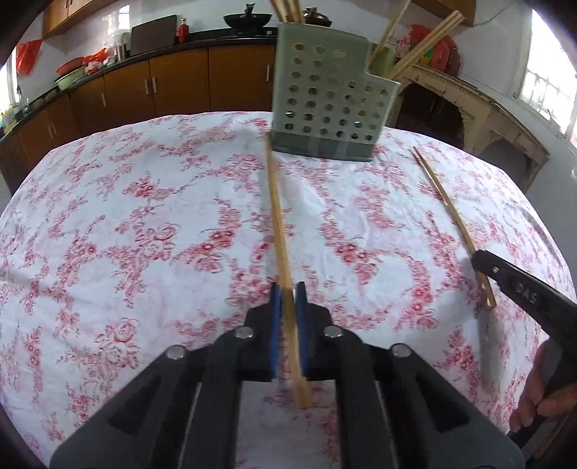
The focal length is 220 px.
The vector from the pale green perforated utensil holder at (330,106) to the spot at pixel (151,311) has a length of 22.6 cm.
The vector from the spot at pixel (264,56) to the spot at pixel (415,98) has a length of 100.1 cm.
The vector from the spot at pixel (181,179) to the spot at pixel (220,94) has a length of 121.7 cm.
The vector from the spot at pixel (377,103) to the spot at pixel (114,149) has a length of 34.1 cm.
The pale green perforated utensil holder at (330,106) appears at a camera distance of 18.8 cm.
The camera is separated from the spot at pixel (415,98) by 108.8 cm.
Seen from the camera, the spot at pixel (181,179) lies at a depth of 18.9 cm.
